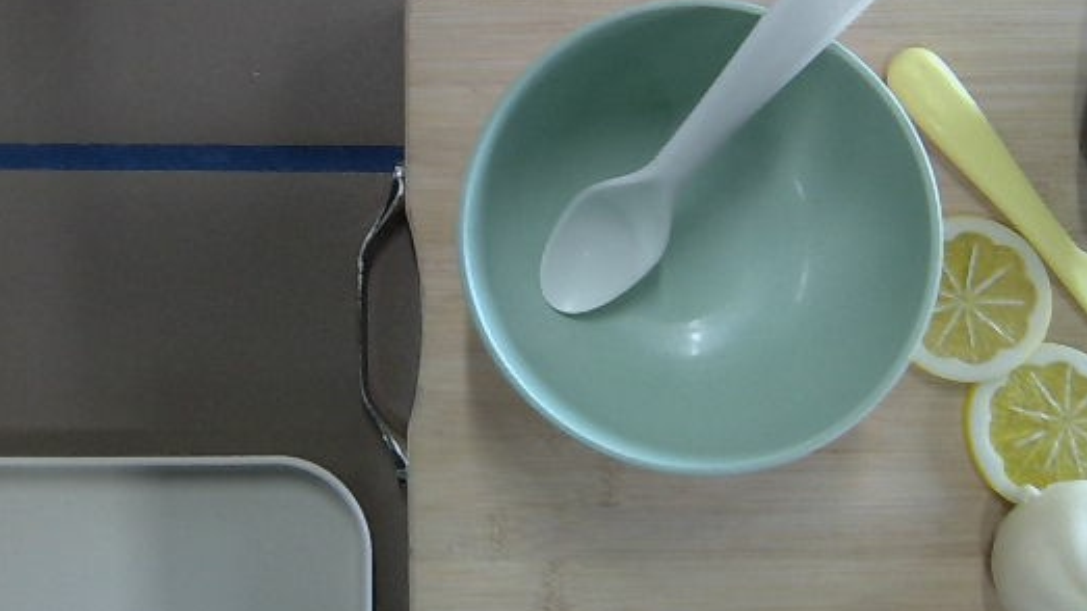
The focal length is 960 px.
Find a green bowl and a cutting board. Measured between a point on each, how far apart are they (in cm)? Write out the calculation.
Green bowl: pixel (776, 325), depth: about 31.1 cm
Cutting board: pixel (549, 549), depth: about 34.1 cm
Offset across the image: about 10.9 cm
Depth offset = 34.1 - 31.1 = 3.0 cm
Total distance = sqrt(offset across the image^2 + depth offset^2) = sqrt(10.9^2 + 3.0^2) = 11.3 cm
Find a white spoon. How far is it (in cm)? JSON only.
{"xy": [610, 237], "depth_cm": 31.2}
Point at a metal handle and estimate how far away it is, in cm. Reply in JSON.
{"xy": [398, 441], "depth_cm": 35.5}
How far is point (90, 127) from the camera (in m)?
0.369
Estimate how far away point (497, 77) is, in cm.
34.8
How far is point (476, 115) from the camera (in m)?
0.347
